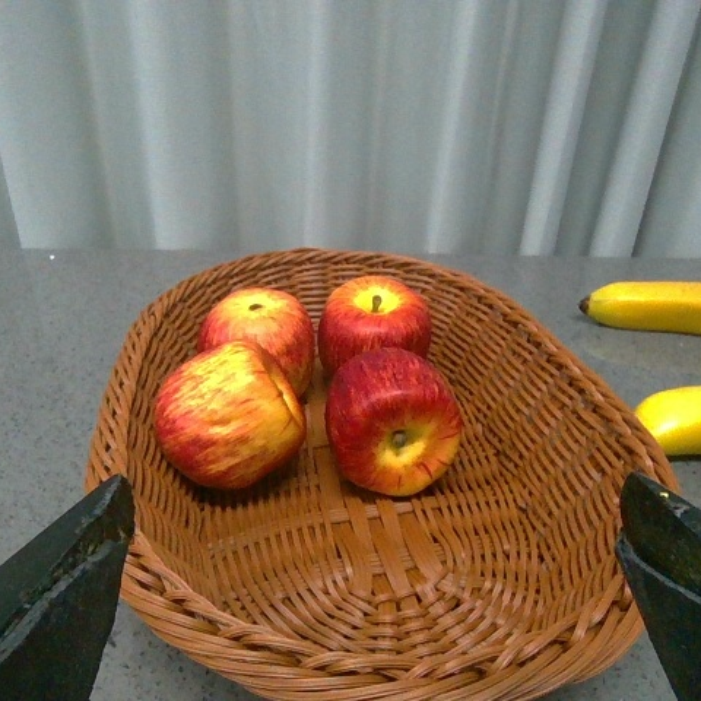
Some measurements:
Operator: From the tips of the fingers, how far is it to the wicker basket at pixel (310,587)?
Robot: 16.1 centimeters
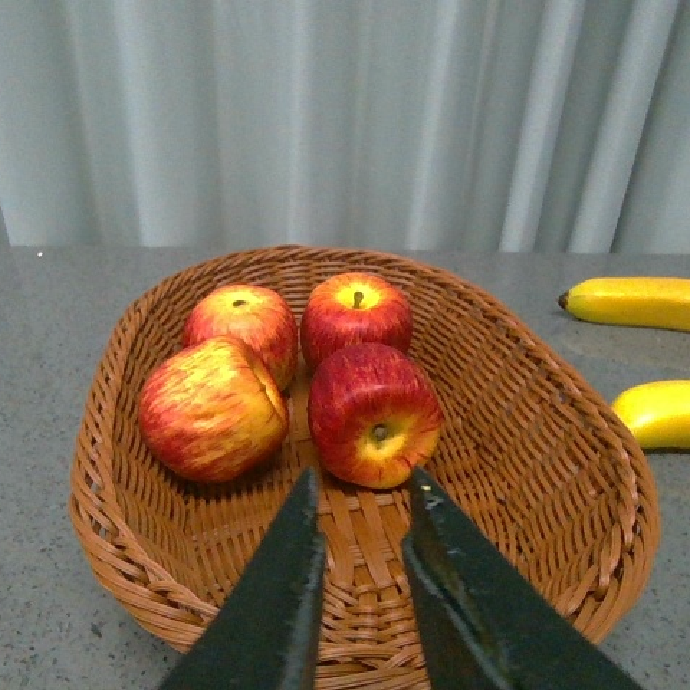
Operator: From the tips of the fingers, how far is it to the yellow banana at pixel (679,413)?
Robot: 30.7 centimeters
